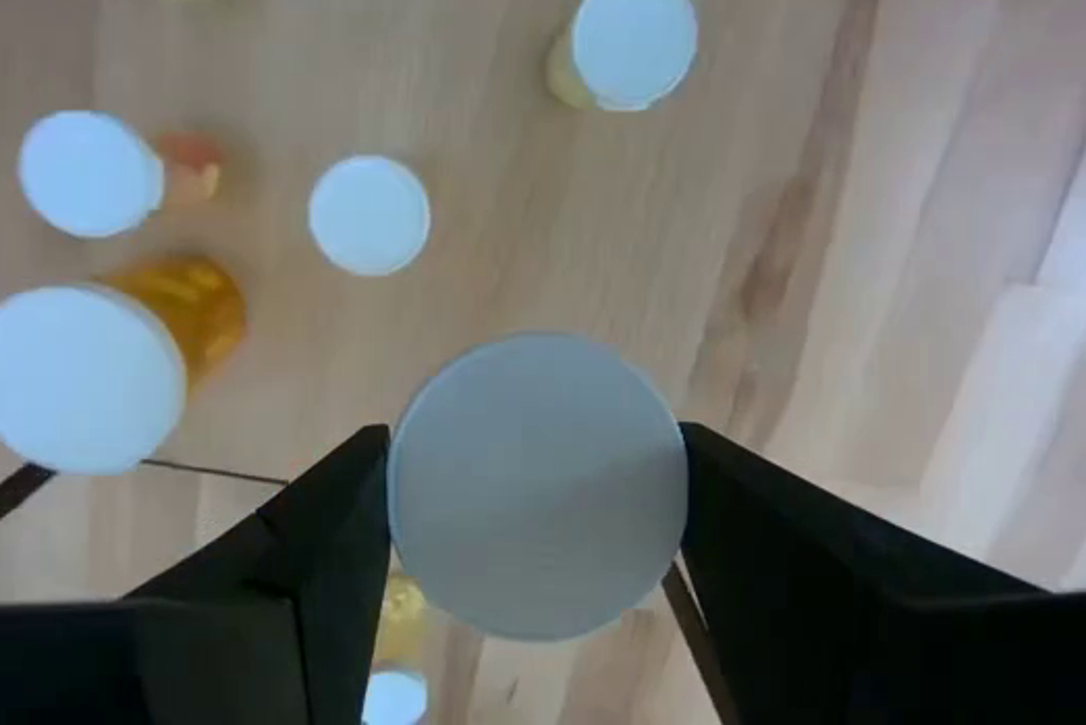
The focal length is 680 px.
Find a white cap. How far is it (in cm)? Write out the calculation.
Location: (75, 364)
Opposite edges: (77, 285), (77, 472)
Apparent size = 472 − 285 = 187 px
Physical size ≈ 4.3 cm
Depth = focal length × physical size / apparent size = 680 × 4.3 / 187 = 15.6 cm
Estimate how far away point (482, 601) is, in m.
0.096
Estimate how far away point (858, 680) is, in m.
0.065
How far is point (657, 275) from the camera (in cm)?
21.5
